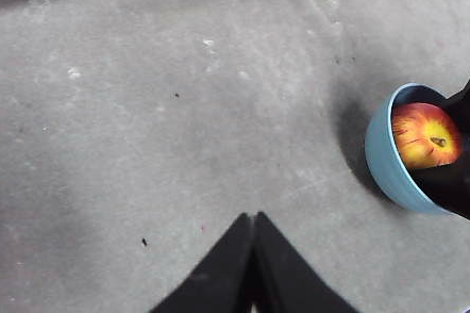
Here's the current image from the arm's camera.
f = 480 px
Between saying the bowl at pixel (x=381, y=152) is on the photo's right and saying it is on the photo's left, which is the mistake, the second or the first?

The second.

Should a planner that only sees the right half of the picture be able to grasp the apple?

Yes.

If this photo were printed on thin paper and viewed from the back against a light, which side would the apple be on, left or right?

Left.

